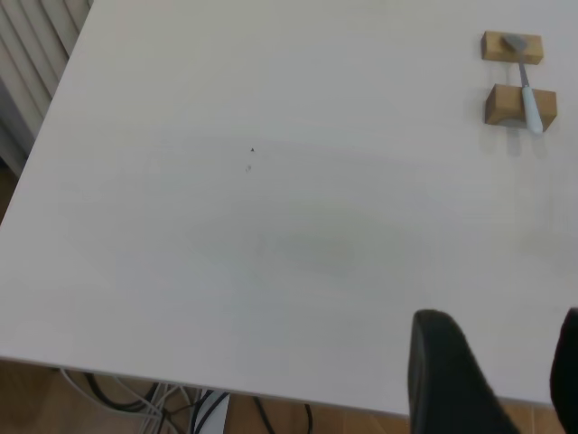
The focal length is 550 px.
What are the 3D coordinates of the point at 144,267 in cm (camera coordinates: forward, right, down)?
(49.7, -13.5, 3.9)

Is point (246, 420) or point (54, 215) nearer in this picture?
point (54, 215)

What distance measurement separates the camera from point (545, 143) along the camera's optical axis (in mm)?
558

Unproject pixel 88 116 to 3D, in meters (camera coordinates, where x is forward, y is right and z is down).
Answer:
(0.573, -0.213, -0.110)

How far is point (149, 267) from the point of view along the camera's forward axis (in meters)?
0.497

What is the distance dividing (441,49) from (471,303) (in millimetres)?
293

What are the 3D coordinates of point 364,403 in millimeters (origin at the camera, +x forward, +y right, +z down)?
(445, 56, 145)

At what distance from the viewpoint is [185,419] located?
4.308ft

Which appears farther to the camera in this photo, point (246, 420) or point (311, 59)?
point (246, 420)

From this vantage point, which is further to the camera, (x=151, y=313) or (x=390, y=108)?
(x=390, y=108)

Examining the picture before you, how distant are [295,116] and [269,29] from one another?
124mm

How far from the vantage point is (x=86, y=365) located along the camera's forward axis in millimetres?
459

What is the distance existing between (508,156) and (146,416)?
108.4cm

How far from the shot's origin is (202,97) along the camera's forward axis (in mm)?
584

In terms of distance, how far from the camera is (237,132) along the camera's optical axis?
0.564m

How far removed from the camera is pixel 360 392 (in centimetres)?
44.8

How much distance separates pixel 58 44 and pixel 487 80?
0.532 meters

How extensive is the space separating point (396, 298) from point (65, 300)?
0.287 meters

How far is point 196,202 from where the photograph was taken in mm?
527

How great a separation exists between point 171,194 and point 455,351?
0.456 metres

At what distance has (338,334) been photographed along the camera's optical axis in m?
0.469

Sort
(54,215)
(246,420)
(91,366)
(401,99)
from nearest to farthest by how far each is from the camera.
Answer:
(91,366) < (54,215) < (401,99) < (246,420)

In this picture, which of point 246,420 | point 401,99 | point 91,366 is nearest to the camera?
point 91,366
